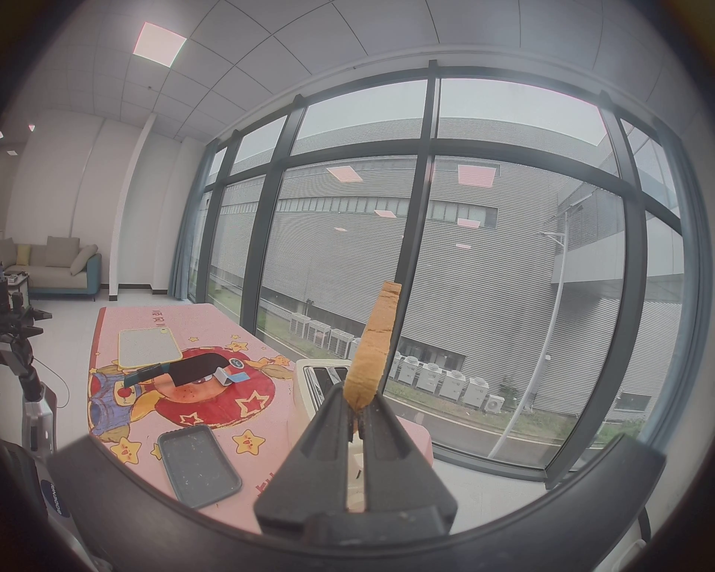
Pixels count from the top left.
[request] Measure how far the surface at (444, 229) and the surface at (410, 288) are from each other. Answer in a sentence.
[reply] A string stretched from the surface at (444, 229) to the surface at (410, 288) would measure 40.9 centimeters.
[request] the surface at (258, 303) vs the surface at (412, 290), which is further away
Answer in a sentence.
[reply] Of the surface at (258, 303) and the surface at (412, 290), the camera is farther from the surface at (258, 303).
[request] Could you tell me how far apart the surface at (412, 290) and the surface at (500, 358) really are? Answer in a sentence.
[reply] The direct distance between the surface at (412, 290) and the surface at (500, 358) works out to 65.6 centimeters.
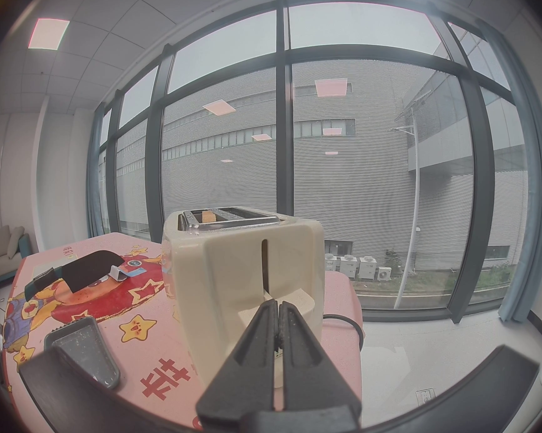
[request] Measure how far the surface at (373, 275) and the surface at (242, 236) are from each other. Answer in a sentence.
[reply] A string stretched from the surface at (373, 275) to the surface at (242, 236) would measure 122.6 centimeters.
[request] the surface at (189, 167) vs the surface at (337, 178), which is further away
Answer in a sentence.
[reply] Of the surface at (189, 167) and the surface at (337, 178), the camera is farther from the surface at (189, 167).
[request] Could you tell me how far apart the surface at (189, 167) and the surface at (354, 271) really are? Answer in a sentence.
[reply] The direct distance between the surface at (189, 167) and the surface at (354, 271) works out to 165.4 centimeters.
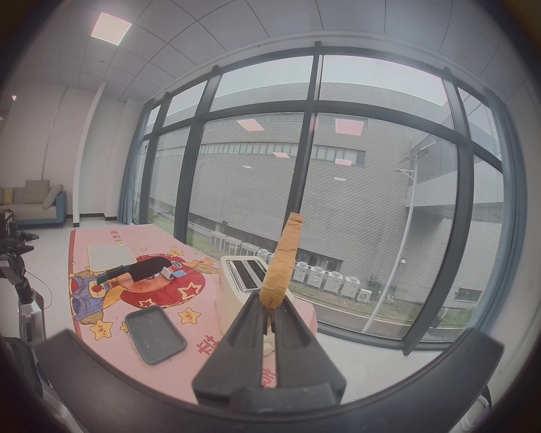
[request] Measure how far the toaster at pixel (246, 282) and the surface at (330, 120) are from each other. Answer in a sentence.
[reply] A string stretched from the toaster at pixel (246, 282) to the surface at (330, 120) would measure 137.0 centimeters.
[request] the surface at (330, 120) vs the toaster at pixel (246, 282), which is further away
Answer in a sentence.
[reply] Of the surface at (330, 120) and the toaster at pixel (246, 282), the camera is farther from the surface at (330, 120).
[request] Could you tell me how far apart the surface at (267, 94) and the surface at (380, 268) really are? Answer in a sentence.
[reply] The direct distance between the surface at (267, 94) and the surface at (380, 268) works out to 199.5 centimeters.
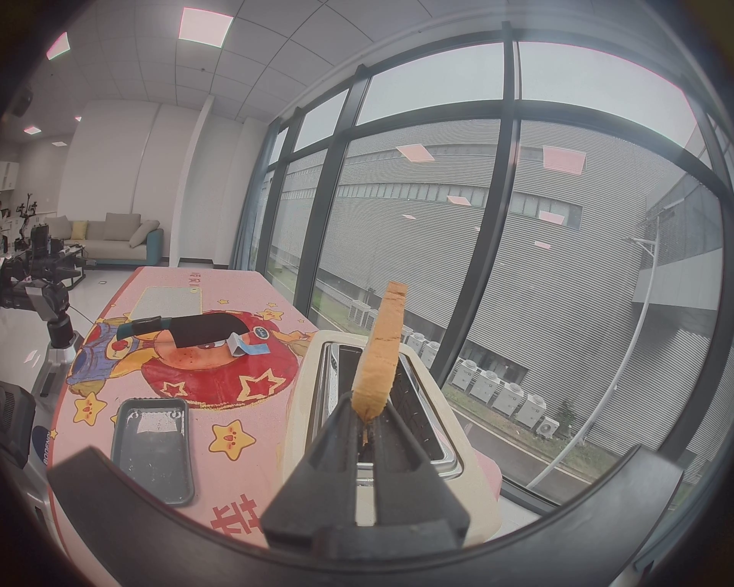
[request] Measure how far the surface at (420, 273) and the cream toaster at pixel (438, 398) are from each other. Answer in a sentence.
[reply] A string stretched from the surface at (420, 273) to the cream toaster at pixel (438, 398) would measure 105.5 centimeters.
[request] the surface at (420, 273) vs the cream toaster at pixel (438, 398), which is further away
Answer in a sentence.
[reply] Of the surface at (420, 273) and the cream toaster at pixel (438, 398), the camera is farther from the surface at (420, 273).
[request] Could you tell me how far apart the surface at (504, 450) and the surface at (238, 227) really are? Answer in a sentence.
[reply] The direct distance between the surface at (504, 450) and the surface at (238, 227) works out to 439.0 centimeters.
